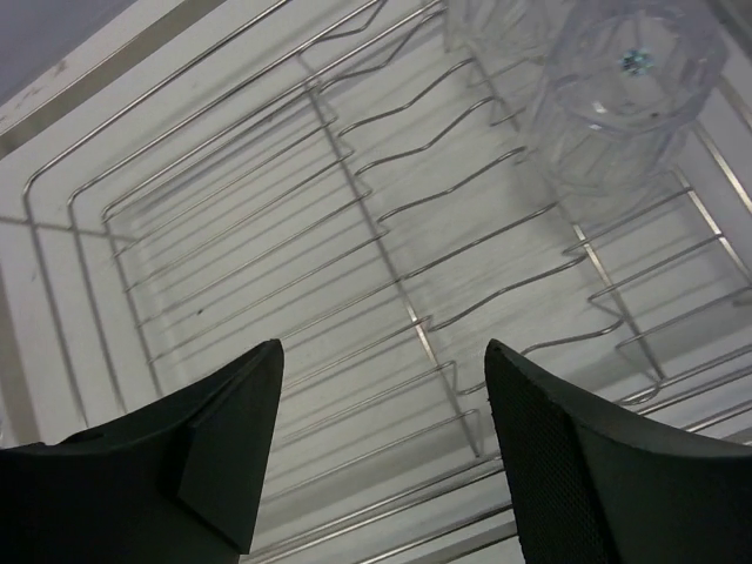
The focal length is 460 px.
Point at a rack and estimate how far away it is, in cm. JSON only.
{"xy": [262, 223], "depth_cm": 34.9}
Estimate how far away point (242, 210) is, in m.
0.355
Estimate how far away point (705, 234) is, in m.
0.266
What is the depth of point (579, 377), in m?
0.276
